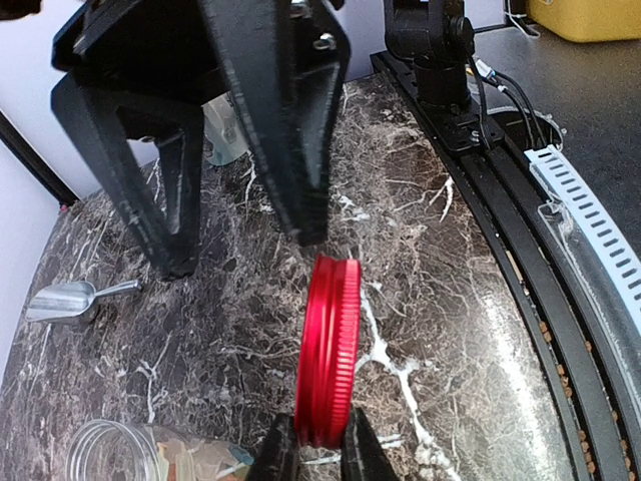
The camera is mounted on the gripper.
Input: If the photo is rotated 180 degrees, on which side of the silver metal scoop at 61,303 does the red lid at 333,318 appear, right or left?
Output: left
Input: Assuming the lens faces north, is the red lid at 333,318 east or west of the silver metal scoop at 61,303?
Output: east
